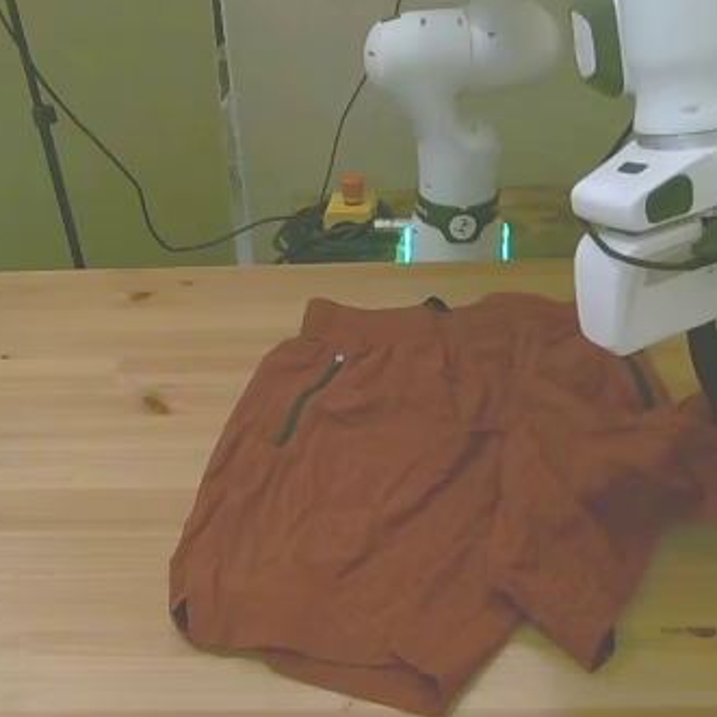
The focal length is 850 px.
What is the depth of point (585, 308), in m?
0.53
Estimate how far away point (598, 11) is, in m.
0.53
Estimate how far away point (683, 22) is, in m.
0.47
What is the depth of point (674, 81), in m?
0.48
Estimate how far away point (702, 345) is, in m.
0.56
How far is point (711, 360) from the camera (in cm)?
56.2
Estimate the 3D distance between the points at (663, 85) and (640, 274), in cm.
11.0
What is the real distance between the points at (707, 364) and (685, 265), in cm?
8.4
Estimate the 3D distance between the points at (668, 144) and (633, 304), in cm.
9.6
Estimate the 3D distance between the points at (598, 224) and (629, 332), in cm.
6.9
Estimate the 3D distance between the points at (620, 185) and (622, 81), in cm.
8.0
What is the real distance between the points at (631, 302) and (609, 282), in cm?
2.3
